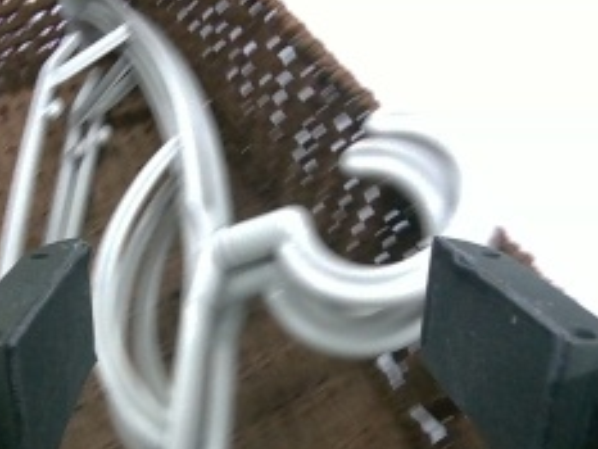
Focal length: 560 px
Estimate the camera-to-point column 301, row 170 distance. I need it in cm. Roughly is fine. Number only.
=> 25
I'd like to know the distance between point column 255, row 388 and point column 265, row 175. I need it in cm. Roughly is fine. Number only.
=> 10
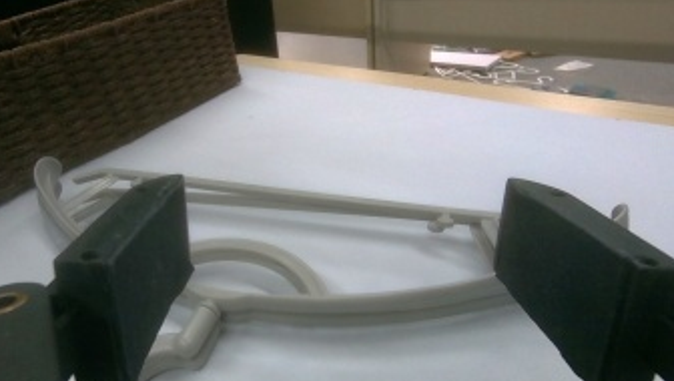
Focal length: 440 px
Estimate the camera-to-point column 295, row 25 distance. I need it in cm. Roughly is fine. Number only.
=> 175
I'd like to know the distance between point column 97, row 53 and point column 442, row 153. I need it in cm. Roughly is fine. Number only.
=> 34
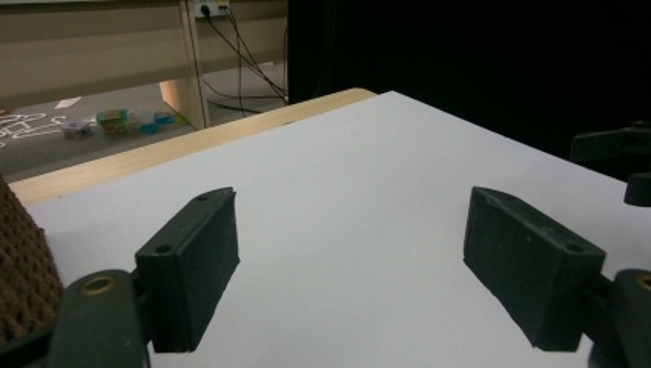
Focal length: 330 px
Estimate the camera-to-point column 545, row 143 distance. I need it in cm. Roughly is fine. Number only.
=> 88
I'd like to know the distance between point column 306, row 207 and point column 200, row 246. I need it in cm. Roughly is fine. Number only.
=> 31
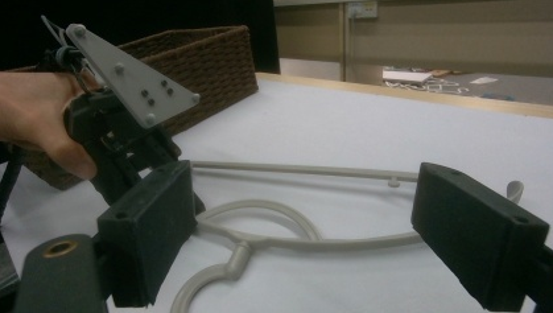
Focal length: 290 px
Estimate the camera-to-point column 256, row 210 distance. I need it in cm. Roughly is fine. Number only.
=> 29
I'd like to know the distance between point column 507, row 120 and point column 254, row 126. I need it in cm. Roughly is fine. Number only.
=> 34
